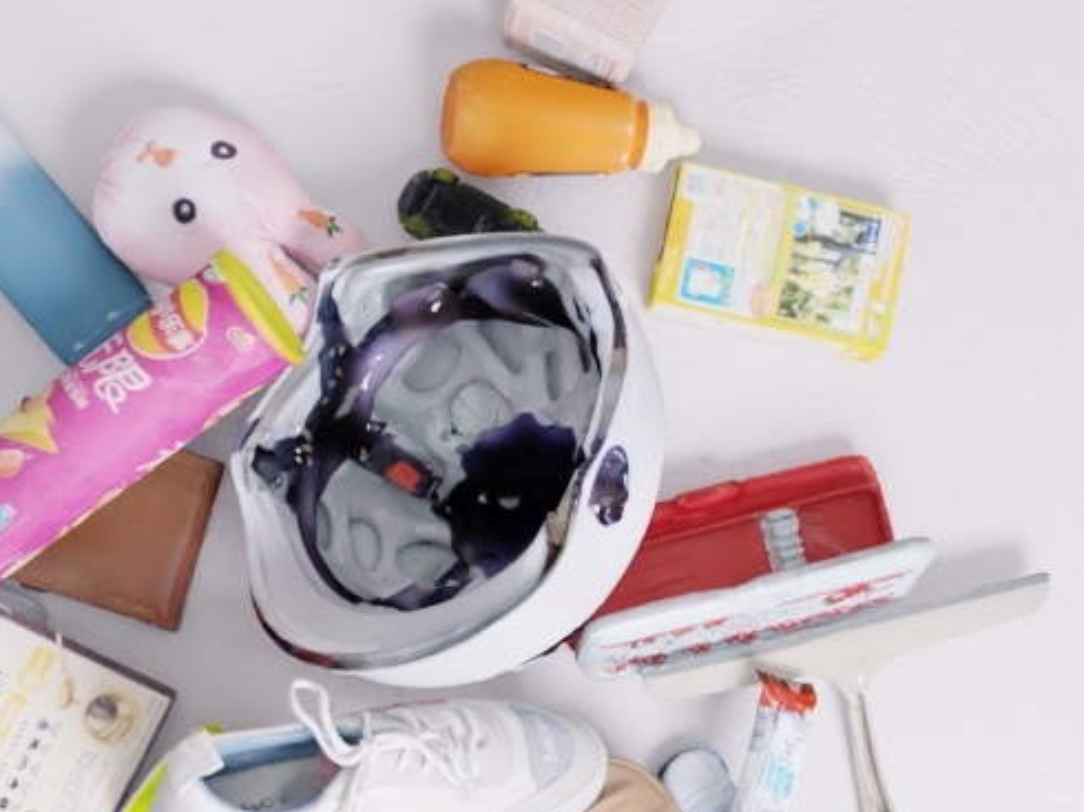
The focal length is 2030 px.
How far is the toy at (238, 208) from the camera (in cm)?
113.2
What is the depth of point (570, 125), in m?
1.129
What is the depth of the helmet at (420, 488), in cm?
107.2
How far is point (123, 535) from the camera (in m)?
1.108
